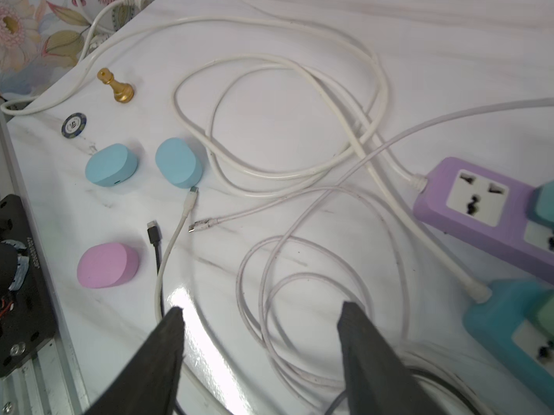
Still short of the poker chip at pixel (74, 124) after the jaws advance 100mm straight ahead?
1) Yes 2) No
1) Yes
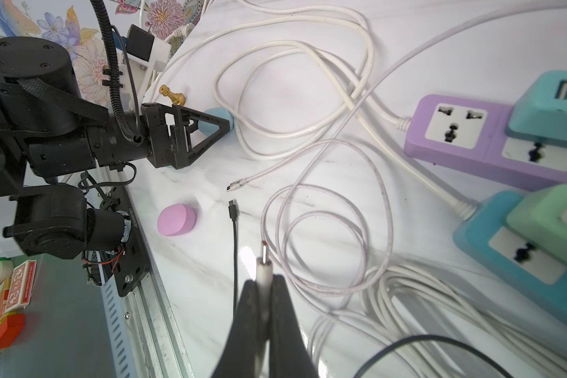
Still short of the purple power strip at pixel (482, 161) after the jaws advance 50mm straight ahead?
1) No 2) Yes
2) Yes
